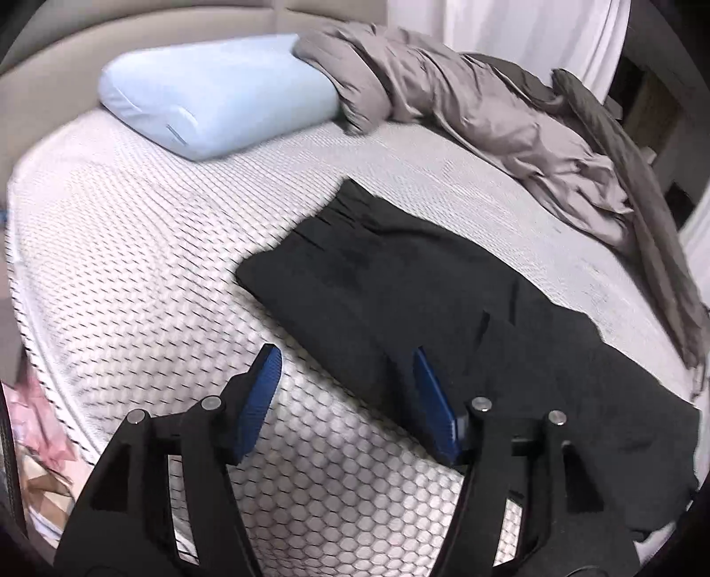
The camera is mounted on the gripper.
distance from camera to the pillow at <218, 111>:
31.2cm
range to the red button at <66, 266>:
not found
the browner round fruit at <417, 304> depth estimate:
browner round fruit not visible
